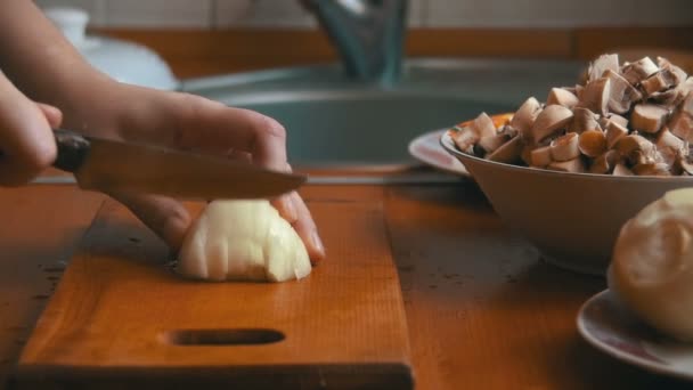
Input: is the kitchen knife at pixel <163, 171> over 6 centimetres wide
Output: no
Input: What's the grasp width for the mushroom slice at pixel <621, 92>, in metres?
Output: roughly 0.018 metres
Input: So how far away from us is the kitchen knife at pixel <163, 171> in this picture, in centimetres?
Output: roughly 97.5 centimetres
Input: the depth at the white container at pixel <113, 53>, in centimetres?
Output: roughly 160.6 centimetres
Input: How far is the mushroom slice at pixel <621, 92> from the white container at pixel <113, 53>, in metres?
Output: roughly 0.705 metres
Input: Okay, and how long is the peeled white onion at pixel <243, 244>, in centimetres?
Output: roughly 7.7 centimetres
